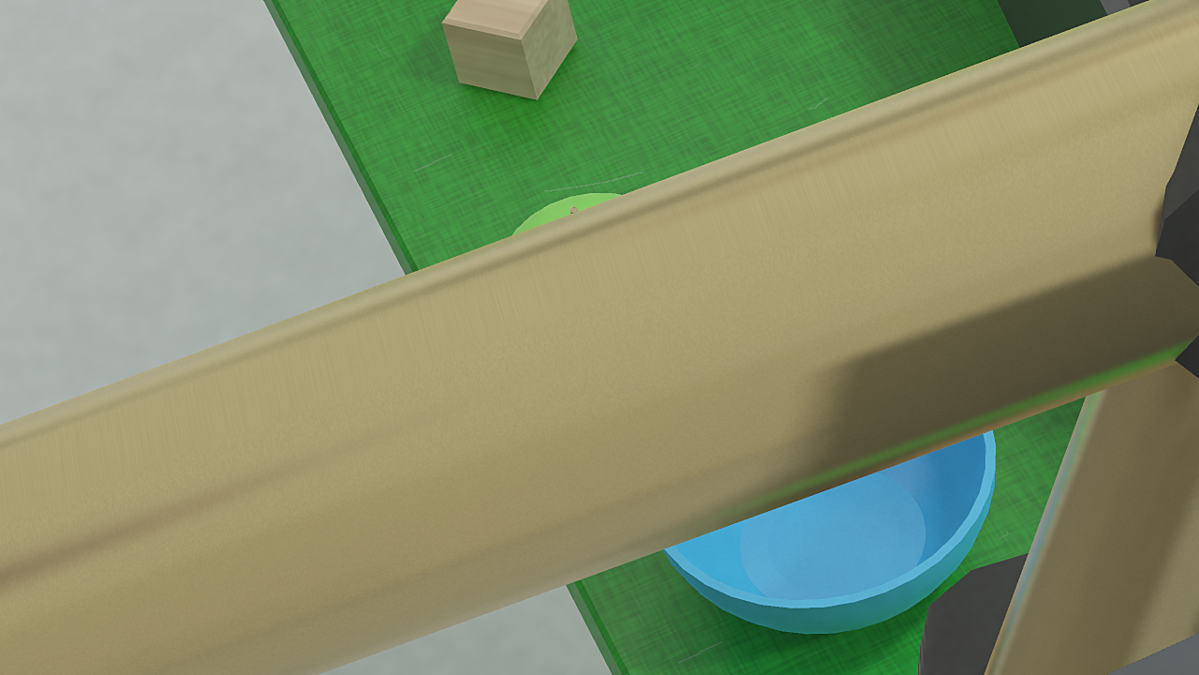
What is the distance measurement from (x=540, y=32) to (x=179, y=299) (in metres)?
1.35

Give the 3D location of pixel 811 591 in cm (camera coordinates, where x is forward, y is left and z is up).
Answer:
(98.9, -6.6, -7.9)

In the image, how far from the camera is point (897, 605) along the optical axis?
946mm

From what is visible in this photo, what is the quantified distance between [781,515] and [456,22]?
24.8cm

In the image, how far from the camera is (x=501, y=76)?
1162 mm

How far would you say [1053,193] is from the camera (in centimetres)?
50.0

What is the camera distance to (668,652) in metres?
0.99

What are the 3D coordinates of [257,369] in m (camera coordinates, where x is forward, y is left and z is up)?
(0.517, 0.056, -0.005)

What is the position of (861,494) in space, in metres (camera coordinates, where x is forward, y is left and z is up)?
(1.010, -0.084, -0.050)

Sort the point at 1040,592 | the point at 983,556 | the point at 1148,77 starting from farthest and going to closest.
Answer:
1. the point at 983,556
2. the point at 1040,592
3. the point at 1148,77

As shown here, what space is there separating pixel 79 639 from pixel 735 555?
1.664 feet

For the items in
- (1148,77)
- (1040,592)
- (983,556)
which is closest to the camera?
(1148,77)

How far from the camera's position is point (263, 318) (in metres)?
2.44

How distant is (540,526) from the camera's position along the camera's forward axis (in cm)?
51.1

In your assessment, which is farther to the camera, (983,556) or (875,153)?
(983,556)

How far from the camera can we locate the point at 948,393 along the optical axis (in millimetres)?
509

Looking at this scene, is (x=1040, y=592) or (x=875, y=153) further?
(x=1040, y=592)

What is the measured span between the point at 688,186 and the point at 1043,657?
0.16m

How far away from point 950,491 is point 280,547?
1.679 ft

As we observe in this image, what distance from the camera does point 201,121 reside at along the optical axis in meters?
2.60

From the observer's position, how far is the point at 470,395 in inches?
19.92

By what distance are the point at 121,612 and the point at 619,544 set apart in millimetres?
81

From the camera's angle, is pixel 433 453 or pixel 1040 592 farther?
pixel 1040 592
